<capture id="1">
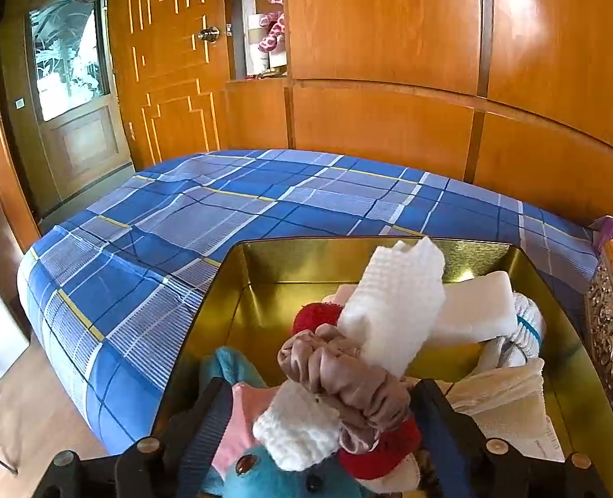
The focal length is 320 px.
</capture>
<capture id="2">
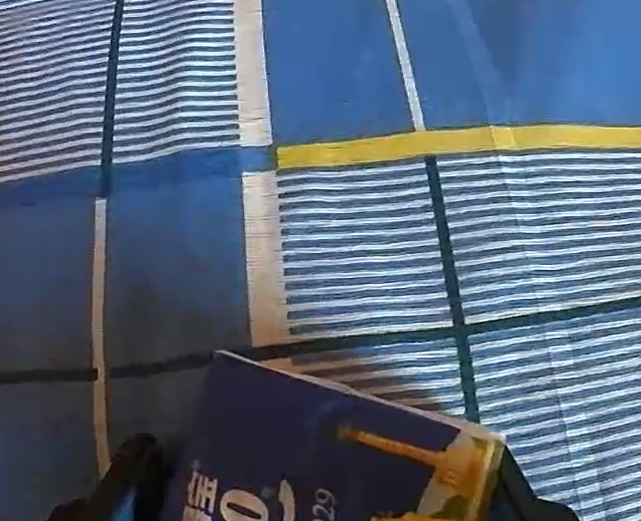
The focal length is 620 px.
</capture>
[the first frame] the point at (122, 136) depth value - 115.0 in
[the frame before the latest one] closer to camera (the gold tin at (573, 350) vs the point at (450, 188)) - the gold tin at (573, 350)
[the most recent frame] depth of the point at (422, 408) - 4.9 in
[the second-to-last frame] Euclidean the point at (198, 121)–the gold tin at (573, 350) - 58.1 in
